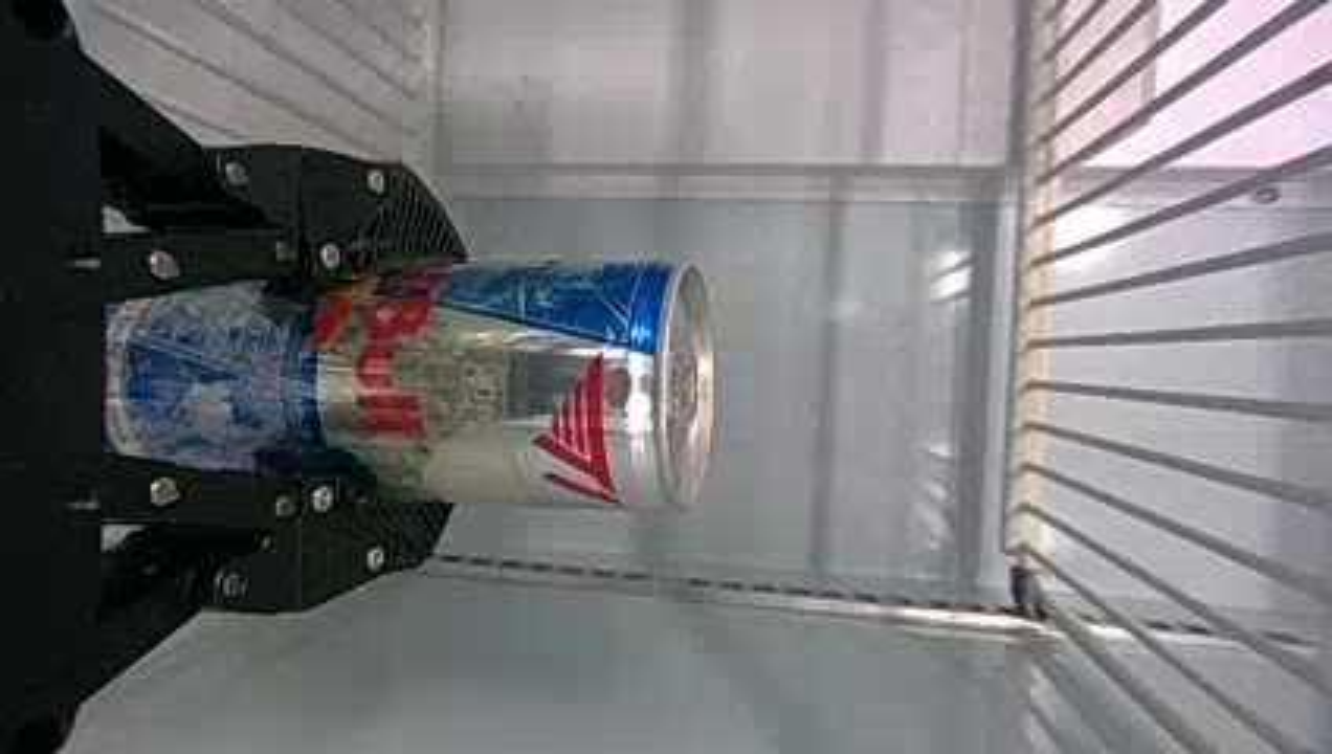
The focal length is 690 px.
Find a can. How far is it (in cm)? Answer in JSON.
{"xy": [507, 381], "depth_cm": 13.1}
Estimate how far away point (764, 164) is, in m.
0.311
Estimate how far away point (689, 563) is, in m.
0.322
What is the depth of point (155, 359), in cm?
14.3
